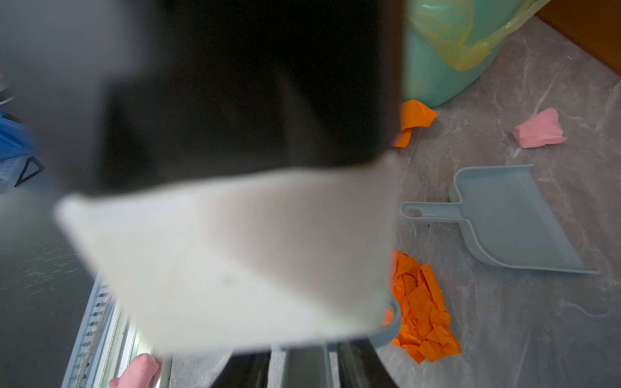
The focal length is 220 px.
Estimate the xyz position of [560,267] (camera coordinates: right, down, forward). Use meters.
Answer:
(0.280, 0.082, 0.237)

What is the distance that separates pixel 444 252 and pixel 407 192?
0.273ft

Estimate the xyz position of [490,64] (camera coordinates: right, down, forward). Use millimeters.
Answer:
(344, -209, 400)

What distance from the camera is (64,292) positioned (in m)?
0.330

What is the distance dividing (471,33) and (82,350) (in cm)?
60.3

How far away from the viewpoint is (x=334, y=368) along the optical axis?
0.416 feet

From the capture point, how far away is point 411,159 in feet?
1.094

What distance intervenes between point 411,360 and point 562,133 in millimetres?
358

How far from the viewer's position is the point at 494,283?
24.1cm

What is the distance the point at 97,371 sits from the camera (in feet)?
0.881

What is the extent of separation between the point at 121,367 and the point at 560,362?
46.9cm

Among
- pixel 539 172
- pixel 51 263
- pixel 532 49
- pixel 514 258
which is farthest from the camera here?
pixel 532 49

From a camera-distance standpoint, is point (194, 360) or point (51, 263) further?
point (51, 263)

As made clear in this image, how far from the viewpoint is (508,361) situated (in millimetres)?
210

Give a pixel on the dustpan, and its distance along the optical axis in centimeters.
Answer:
(510, 215), 27.0 centimeters

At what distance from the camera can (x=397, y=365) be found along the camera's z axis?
222 millimetres

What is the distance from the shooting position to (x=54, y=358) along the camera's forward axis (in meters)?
0.285

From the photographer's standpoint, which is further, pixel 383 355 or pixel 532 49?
pixel 532 49
